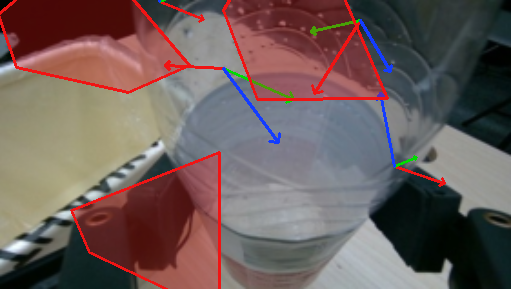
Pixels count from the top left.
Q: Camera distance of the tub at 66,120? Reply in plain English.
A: The depth is 0.244 m.
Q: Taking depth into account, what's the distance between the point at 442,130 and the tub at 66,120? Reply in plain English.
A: It comes to 0.485 m.
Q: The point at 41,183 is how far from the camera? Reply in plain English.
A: About 0.253 m from the camera.
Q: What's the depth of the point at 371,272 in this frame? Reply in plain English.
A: 0.256 m from the camera.
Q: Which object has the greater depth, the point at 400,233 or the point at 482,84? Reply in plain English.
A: The point at 482,84 is the farther one.
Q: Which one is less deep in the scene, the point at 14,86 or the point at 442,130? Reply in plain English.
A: The point at 14,86 is nearer the lens.
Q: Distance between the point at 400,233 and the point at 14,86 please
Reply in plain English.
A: About 0.270 m apart.
